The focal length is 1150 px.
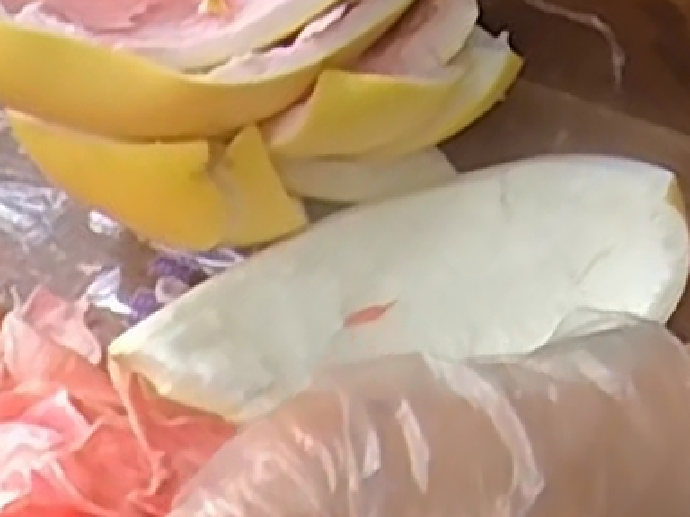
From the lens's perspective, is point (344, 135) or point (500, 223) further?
point (500, 223)

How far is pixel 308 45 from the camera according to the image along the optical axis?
30.9 cm

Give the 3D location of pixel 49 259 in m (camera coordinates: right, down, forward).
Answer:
(-0.099, 0.000, 0.404)

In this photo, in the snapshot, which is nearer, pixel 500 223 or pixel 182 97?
pixel 182 97

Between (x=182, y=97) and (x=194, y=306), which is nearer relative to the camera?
(x=182, y=97)

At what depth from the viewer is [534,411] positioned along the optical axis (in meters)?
0.197

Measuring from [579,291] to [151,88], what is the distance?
0.138m

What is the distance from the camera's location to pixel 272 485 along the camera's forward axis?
0.609 ft

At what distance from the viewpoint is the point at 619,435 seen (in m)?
0.199

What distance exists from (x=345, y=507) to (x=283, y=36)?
0.530 feet

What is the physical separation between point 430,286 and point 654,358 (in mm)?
150

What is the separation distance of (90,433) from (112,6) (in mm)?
124

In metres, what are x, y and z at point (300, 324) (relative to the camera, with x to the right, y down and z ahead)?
(-0.013, 0.020, 0.354)

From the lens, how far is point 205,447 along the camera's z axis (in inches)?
13.24

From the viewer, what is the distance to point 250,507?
0.184 metres

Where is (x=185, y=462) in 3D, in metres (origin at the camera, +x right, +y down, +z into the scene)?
(-0.045, 0.058, 0.336)

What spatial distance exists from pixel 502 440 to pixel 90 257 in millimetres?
244

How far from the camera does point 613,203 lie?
338 mm

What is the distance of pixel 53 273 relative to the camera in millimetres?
401

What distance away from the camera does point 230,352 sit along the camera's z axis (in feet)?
1.101

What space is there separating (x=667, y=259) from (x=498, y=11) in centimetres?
12.4
